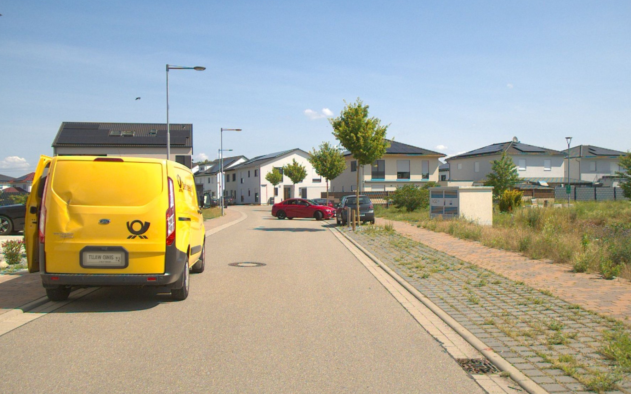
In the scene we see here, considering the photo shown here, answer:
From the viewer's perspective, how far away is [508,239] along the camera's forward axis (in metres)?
15.3

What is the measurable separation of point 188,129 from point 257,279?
56496 millimetres

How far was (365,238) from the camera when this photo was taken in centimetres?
1998

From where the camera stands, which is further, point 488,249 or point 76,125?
point 76,125

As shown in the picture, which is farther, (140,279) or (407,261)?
(407,261)

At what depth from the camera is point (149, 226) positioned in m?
7.66

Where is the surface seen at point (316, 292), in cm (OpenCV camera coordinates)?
(2, 147, 918)

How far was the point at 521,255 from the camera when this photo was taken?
1343 centimetres

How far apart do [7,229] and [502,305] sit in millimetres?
16856

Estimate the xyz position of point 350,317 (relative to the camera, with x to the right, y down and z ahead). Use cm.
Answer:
(45, 148, 735)

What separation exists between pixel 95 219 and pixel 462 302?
5.23 metres

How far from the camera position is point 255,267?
1228 centimetres

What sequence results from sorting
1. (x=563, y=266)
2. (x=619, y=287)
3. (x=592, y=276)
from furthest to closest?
(x=563, y=266) → (x=592, y=276) → (x=619, y=287)

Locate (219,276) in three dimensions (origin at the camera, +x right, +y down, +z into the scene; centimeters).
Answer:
(-184, 144, 1092)

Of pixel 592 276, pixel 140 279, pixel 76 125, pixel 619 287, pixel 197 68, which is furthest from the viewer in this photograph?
pixel 76 125

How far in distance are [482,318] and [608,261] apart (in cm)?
445

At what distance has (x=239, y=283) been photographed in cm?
1015

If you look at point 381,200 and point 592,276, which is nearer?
point 592,276

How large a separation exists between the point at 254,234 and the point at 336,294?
14.0 meters

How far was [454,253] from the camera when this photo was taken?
47.1 feet

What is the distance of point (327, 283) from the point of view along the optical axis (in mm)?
10125

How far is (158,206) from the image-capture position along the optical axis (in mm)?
7656

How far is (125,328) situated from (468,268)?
703cm
